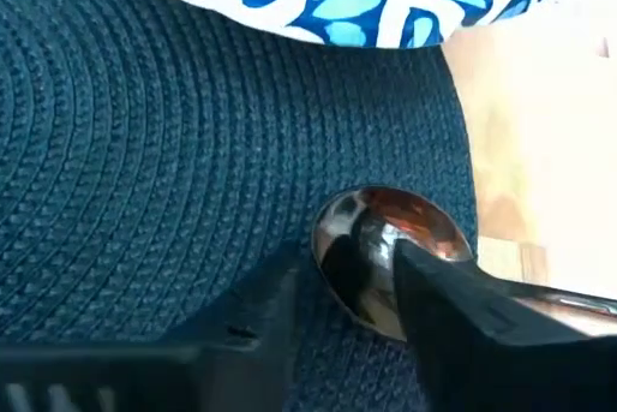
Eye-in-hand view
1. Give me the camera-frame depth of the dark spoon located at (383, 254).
4 inches
